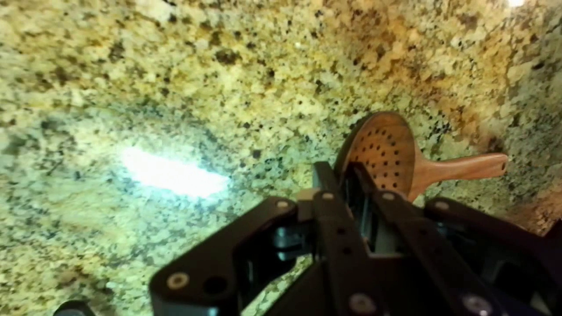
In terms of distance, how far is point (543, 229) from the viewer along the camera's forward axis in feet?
1.375

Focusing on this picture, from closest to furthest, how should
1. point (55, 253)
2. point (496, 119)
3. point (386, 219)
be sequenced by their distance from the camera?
point (386, 219), point (55, 253), point (496, 119)

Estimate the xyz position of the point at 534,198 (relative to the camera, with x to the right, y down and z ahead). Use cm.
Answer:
(30.2, 4.8, 38.6)

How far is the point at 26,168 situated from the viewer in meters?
0.229

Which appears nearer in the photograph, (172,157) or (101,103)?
(101,103)

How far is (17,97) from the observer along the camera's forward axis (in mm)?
209

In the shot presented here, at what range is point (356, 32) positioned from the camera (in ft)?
0.803

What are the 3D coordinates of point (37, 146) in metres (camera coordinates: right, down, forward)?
(-0.171, -0.009, 0.225)

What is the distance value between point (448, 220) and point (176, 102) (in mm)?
193

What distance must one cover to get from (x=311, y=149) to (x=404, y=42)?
11.3 cm

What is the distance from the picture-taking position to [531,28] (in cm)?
28.1

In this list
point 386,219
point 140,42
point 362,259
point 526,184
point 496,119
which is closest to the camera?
point 362,259

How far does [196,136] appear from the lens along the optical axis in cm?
25.0

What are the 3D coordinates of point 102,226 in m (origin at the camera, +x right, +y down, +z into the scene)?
(-0.147, 0.055, 0.263)

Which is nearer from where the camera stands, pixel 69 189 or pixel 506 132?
pixel 69 189

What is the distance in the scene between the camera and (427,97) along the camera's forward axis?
286 millimetres

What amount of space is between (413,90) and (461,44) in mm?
53

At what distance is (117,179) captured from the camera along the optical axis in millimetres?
249

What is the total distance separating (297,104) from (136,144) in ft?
0.417

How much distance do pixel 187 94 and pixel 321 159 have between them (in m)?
0.126

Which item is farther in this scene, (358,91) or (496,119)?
(496,119)

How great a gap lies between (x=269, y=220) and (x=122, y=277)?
244mm

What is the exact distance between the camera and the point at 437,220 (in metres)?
0.114
